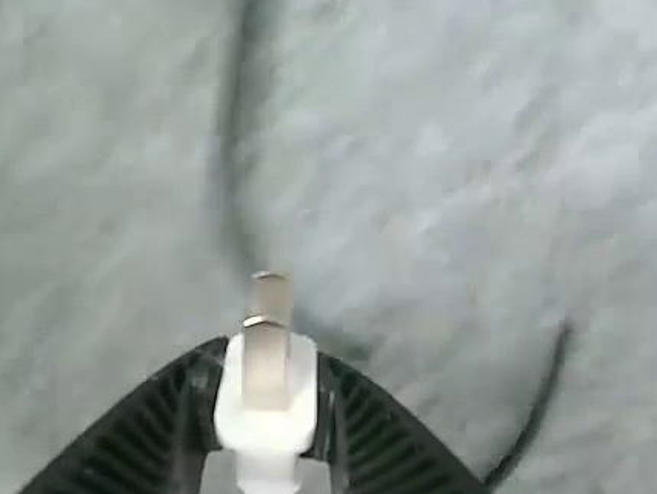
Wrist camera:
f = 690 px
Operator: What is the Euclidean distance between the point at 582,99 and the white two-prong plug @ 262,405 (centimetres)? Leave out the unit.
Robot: 11.1
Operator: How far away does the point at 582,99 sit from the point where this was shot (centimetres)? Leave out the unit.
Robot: 17.0
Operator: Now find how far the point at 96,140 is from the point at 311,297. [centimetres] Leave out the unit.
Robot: 7.1
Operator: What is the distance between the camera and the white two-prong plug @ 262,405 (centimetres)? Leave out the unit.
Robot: 11.2
